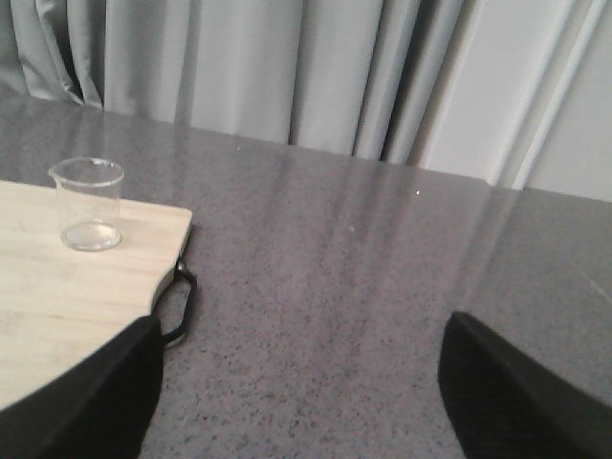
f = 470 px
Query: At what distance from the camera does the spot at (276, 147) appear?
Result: Roughly 756 mm from the viewpoint.
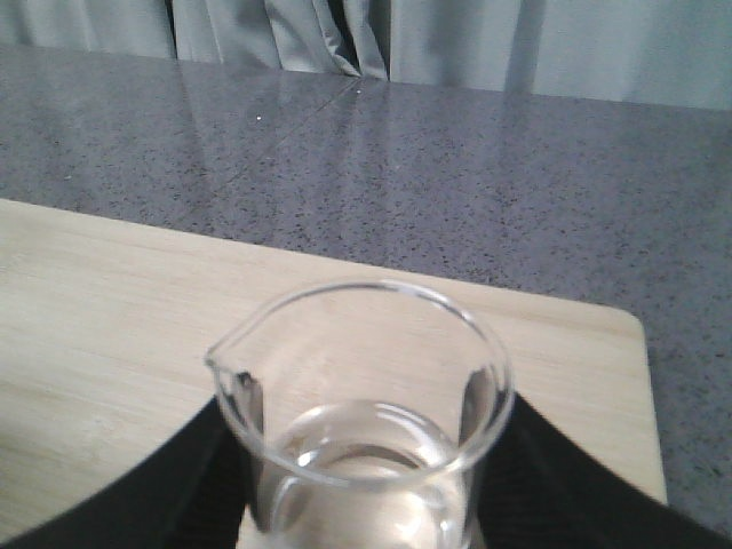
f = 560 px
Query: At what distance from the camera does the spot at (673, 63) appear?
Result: Roughly 450 mm from the viewpoint.
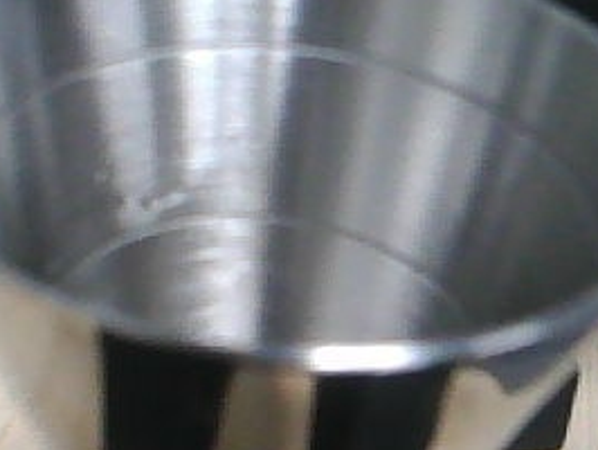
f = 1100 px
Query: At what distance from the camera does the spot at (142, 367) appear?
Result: Roughly 66 mm from the viewpoint.
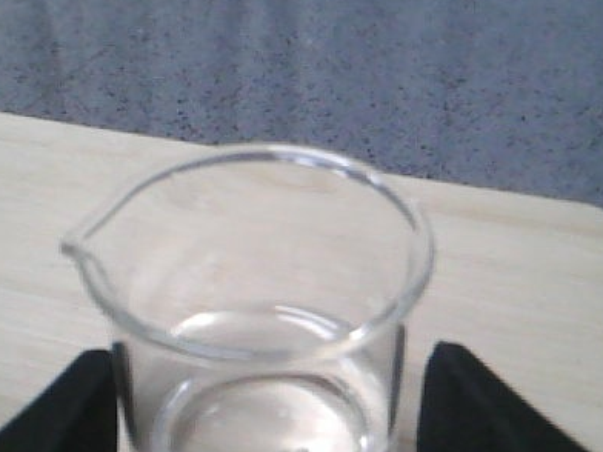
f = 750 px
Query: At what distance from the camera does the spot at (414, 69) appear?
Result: Roughly 341 mm from the viewpoint.
